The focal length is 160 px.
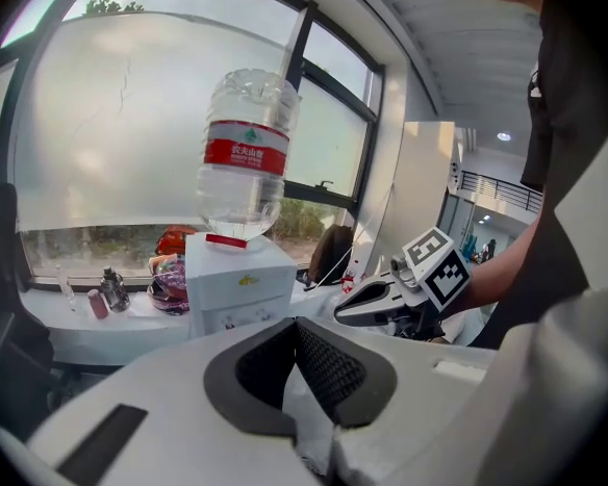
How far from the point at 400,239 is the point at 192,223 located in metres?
1.456

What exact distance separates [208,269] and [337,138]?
1258 mm

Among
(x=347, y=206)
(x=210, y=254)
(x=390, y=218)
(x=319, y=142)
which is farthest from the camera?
(x=347, y=206)

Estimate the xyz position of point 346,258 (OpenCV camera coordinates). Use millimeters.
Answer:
(325, 121, 1194)

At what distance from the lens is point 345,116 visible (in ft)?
3.408

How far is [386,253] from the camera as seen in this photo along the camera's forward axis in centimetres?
124.1

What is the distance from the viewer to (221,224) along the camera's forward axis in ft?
1.157

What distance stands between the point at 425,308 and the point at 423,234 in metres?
0.109

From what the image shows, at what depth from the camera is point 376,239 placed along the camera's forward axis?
1.313 m

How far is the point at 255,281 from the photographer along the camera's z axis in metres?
0.387

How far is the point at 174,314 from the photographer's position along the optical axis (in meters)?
0.588

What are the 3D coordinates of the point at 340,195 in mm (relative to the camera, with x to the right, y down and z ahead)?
(319, -409, 1299)

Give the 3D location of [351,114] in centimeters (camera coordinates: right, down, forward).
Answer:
(40.6, -106.0, 106.4)

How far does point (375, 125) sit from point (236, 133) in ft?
4.908

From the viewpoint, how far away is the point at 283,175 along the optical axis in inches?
15.63

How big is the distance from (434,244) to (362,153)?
142.2 cm

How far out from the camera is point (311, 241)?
1.482 meters

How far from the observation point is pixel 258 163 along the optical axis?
1.044 ft

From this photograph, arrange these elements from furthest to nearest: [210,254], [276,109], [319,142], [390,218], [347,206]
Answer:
[347,206] → [390,218] → [319,142] → [210,254] → [276,109]

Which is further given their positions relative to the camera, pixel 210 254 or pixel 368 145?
pixel 368 145

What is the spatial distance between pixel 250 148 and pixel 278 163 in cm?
7.9

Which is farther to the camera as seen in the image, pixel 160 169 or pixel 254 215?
pixel 160 169

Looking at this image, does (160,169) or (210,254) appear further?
(160,169)
